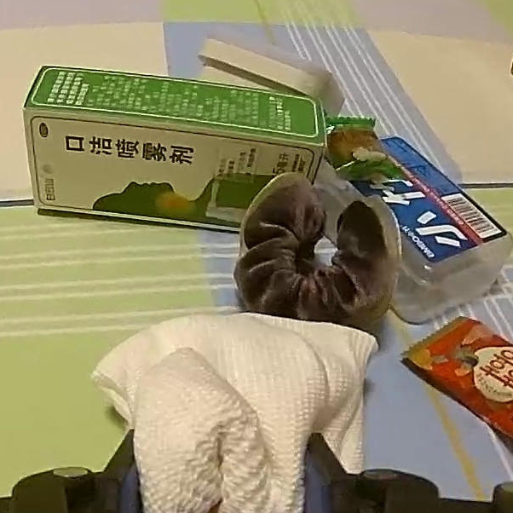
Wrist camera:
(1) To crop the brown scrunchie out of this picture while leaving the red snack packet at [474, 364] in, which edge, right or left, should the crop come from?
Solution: left
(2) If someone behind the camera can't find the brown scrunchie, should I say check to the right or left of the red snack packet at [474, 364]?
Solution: left
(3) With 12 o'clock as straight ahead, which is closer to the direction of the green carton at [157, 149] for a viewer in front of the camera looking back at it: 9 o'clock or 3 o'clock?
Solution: 3 o'clock
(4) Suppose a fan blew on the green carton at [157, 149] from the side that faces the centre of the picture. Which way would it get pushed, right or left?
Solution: left
